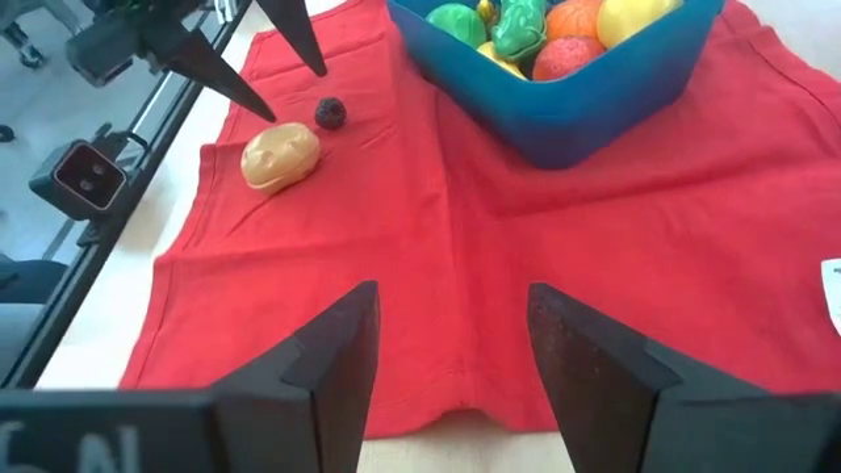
Q: Which side of the yellow lemon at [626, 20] needs a block so the tan potato can't slide sideways into it, left or right, from the camera's view?
A: left
Q: Suppose you stand behind the camera facing the same way. Which shoulder, right or left, is the yellow lemon farther from?
A: left
Q: Reading the image from its left edge, does the tan potato come later than the blue tupperware?
A: no
Q: Taking max over x of the image's centre point and the blue tupperware, which would be picked, the centre or the object?
A: the object
